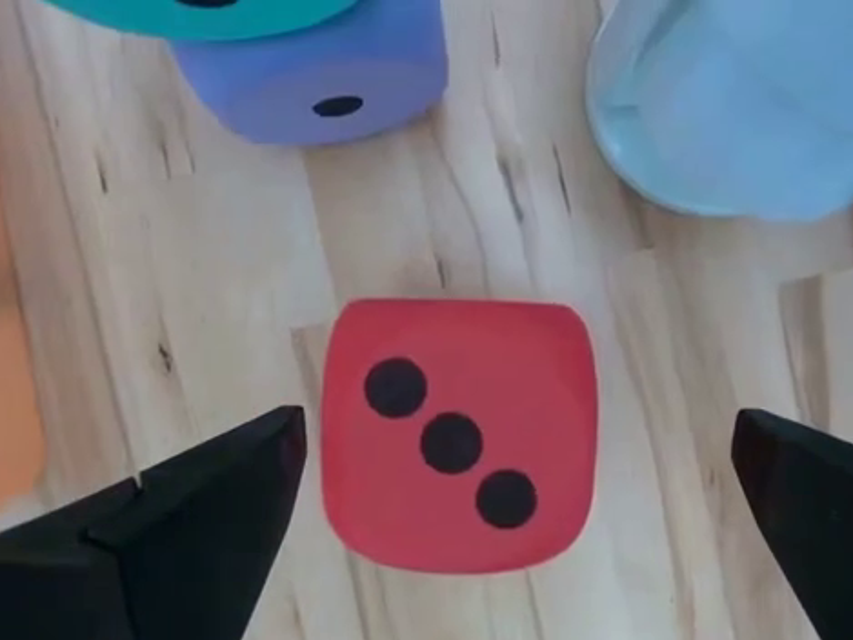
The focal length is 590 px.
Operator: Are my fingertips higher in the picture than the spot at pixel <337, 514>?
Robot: yes
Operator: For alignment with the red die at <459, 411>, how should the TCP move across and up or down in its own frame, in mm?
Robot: 13 mm left, then 22 mm down
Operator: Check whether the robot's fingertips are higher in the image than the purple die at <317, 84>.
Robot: no
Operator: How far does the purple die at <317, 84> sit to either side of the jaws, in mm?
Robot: 57 mm left
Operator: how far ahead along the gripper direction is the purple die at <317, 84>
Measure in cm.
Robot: 10.1 cm
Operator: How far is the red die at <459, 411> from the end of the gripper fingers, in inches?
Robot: 2.2 in
